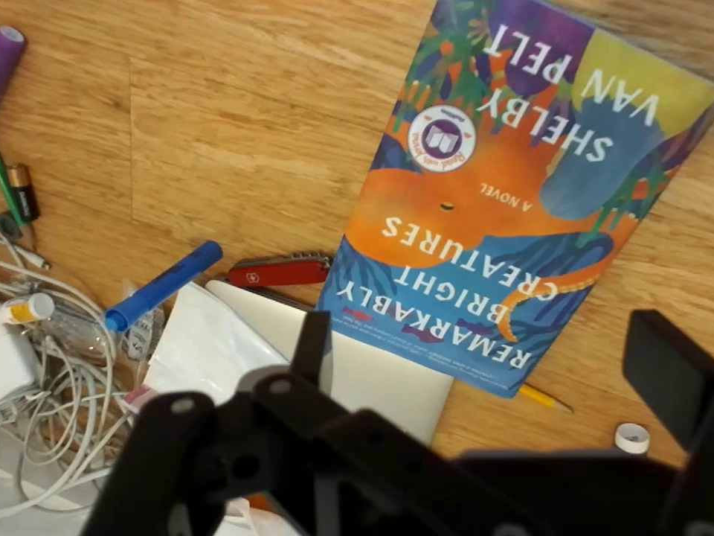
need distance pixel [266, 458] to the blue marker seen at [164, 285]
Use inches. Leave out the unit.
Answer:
12.1
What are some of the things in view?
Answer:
A book, a blue marker, a red pocket knife, a battery, white cables and a pencil
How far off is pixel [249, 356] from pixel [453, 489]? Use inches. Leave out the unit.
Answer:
16.3
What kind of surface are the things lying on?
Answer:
They are lying on a light brown wooden surface.
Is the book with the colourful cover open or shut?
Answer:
Shut
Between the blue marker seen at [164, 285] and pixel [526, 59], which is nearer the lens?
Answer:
pixel [526, 59]
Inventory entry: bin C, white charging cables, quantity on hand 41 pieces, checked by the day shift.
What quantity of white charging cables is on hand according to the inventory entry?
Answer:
41 pieces
